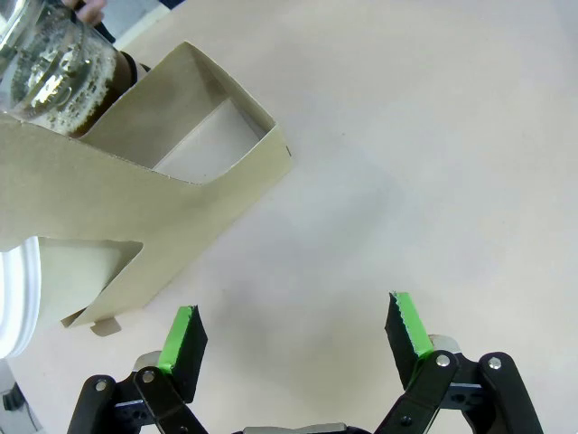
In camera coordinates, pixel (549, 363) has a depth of 20.2 cm.
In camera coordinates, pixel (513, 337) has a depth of 21.0 cm.
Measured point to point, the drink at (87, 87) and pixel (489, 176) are 29.7 cm apart.
